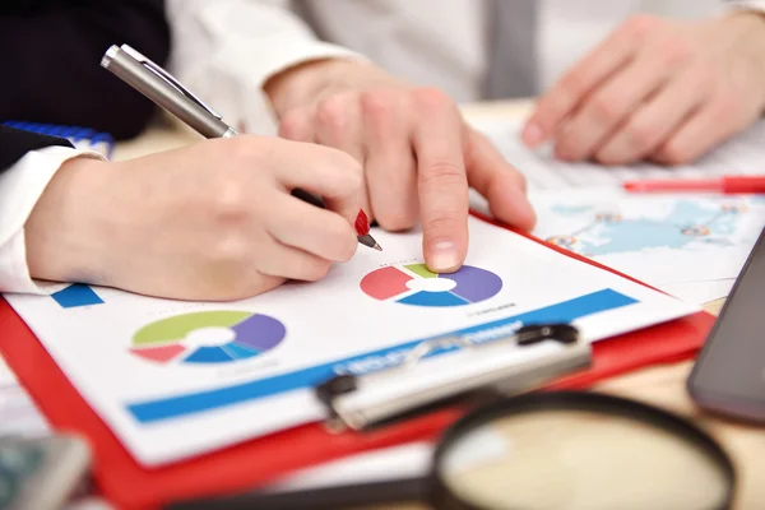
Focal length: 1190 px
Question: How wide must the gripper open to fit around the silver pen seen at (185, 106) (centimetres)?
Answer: 1.0 cm

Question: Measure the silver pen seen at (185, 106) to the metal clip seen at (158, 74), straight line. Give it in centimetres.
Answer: 1.6 cm

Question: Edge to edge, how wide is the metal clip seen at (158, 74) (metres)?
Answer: 0.004 m

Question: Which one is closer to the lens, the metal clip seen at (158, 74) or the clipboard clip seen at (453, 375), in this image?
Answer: the clipboard clip

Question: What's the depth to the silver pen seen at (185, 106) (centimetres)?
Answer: 47.4 cm

